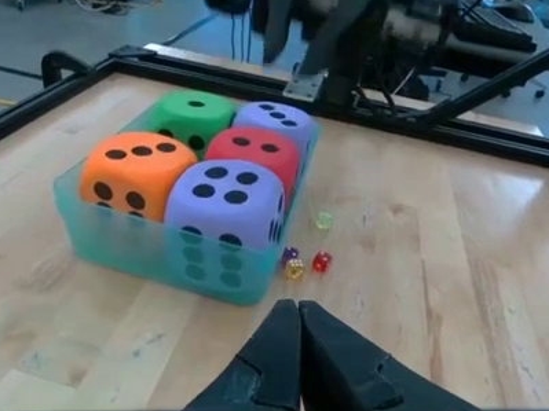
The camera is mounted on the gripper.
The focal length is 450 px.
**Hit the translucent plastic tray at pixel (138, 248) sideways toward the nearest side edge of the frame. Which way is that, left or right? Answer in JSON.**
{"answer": "left"}

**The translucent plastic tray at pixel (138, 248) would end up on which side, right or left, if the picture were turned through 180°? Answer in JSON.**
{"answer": "right"}

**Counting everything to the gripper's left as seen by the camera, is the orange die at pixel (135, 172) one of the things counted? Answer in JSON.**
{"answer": "yes"}

